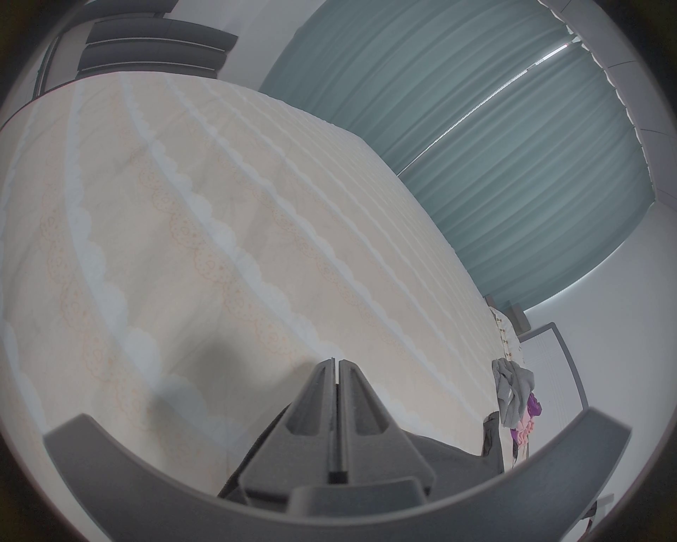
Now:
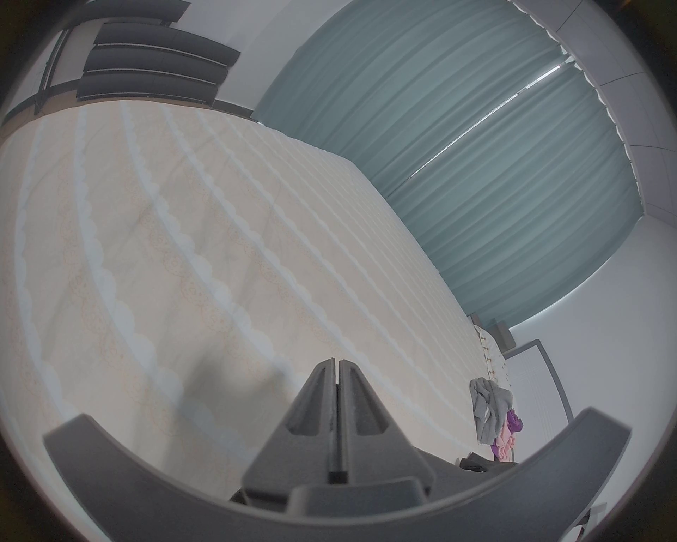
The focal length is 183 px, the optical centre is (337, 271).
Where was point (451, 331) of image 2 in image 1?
[472, 309]
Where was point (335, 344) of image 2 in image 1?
[364, 308]
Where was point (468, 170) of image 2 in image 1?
[481, 146]
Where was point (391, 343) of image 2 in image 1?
[421, 313]
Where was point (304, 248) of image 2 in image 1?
[322, 202]
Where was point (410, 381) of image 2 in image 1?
[442, 356]
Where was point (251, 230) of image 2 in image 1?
[261, 177]
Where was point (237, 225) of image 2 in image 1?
[244, 170]
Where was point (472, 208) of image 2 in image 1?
[486, 185]
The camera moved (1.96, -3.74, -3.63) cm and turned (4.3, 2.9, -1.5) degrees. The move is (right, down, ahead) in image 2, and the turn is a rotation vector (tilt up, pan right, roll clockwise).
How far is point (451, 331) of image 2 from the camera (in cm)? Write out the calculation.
In image 1: (472, 309)
Lens distortion: too large to triangulate
Depth: about 61.2 cm
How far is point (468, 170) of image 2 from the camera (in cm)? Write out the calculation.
In image 1: (481, 146)
Lens distortion: too large to triangulate
Depth: about 103.0 cm
